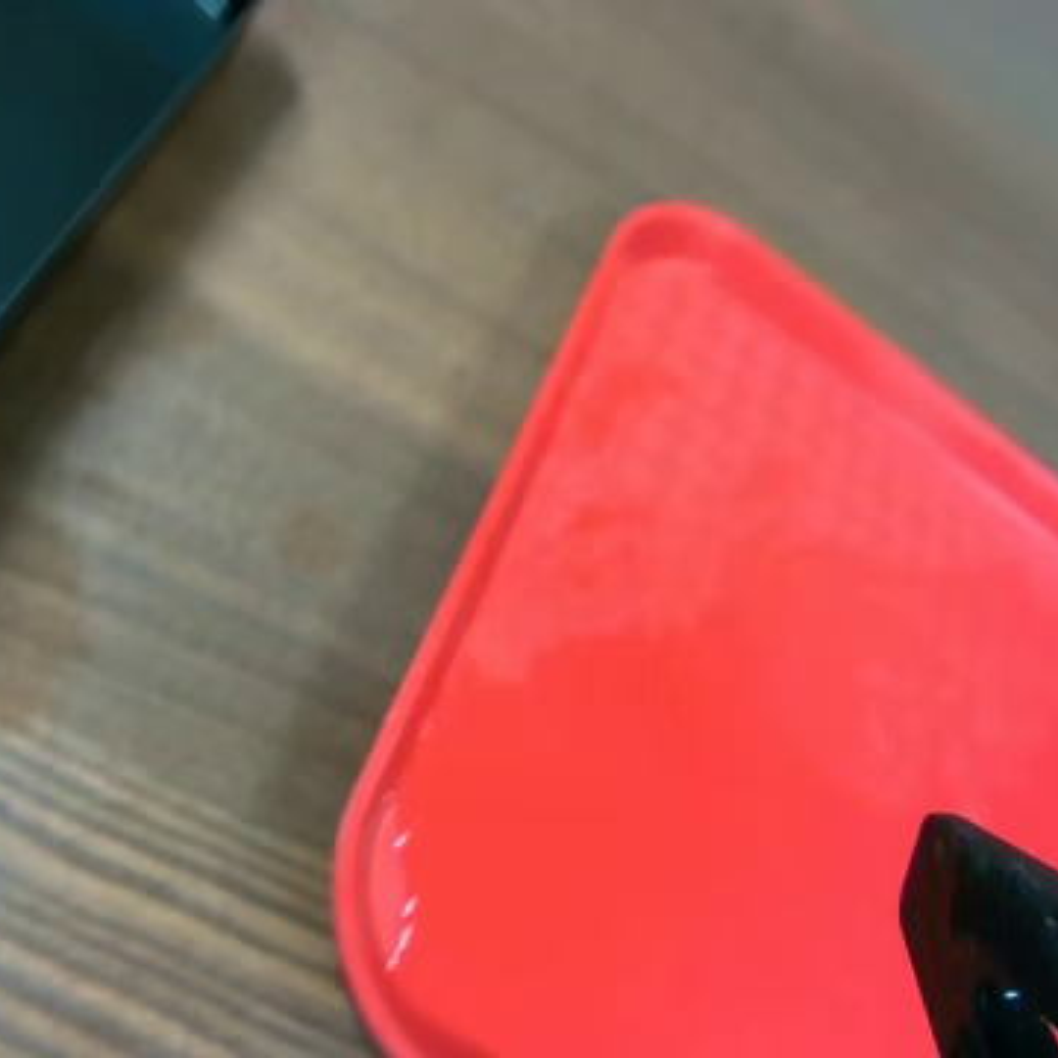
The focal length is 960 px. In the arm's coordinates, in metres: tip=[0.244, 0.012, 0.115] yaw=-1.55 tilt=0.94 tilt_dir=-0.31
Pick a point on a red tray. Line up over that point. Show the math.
Red tray: at (803, 630)
Where the gripper would land: (173, 912)
Error right in the image ~ 0.190 m
Error up in the image ~ 0.091 m
Image right, in the arm's axes = (cos(yaw), sin(yaw)) = (cos(-1.55), sin(-1.55)) = (0.021, -1.000)
Image up, in the arm's axes = (-sin(yaw), cos(yaw)) = (1.000, 0.021)
Move = error right * image right + error up * image up = 0.190 * (0.021, -1.000) + 0.091 * (1.000, 0.021) = (0.095, -0.188) m
Goal = tip + move = (0.244, 0.012) + (0.095, -0.188) = (0.339, -0.176) m
Length of the move = sqrt(0.095**2 + (-0.188)**2) = 0.211 m
Already lined up (within 0.02 m)? 0.211 >= 0.02, so no
